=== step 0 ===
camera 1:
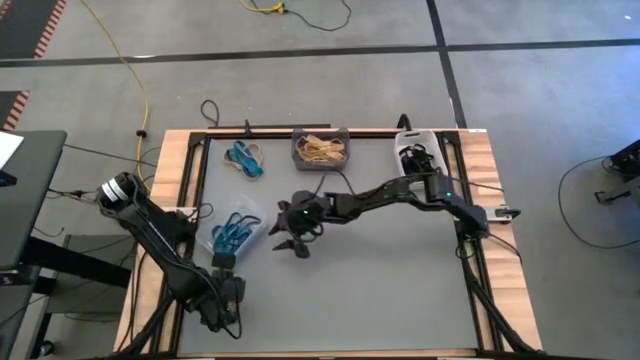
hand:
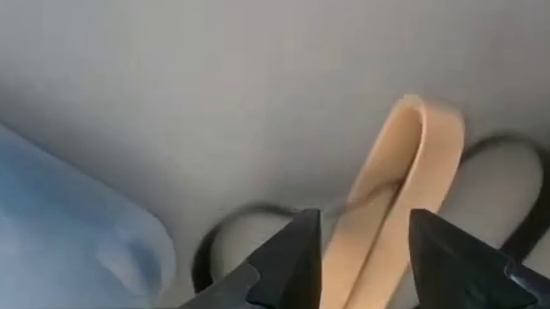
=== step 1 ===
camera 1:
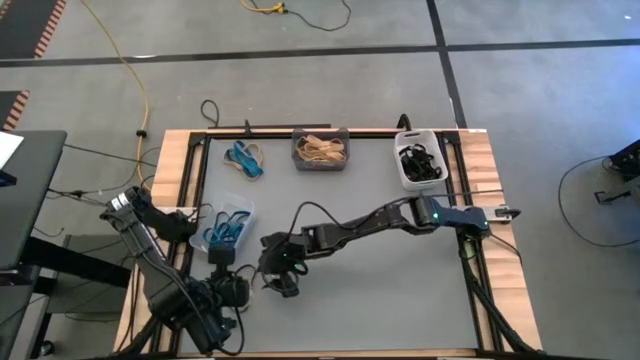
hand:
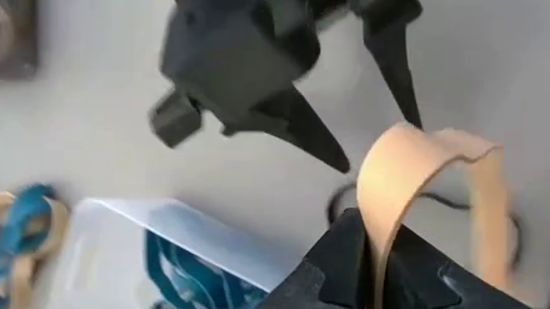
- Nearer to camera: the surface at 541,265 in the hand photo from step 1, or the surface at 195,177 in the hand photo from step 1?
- Of the surface at 541,265 in the hand photo from step 1 and the surface at 195,177 in the hand photo from step 1, the one in front from the camera's view is the surface at 541,265 in the hand photo from step 1.
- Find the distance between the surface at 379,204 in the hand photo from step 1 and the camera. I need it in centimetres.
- The scene depth at the surface at 379,204 in the hand photo from step 1 is 9 cm.
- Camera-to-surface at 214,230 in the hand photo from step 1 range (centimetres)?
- The range from the camera to the surface at 214,230 in the hand photo from step 1 is 36 cm.
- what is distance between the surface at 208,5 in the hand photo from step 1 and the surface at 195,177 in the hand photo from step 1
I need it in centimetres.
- The distance separating the surface at 208,5 in the hand photo from step 1 and the surface at 195,177 in the hand photo from step 1 is roughly 25 cm.
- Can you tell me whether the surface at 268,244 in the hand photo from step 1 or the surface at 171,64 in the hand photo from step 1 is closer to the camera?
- Between the surface at 171,64 in the hand photo from step 1 and the surface at 268,244 in the hand photo from step 1, the nearer to the camera turns out to be the surface at 171,64 in the hand photo from step 1.
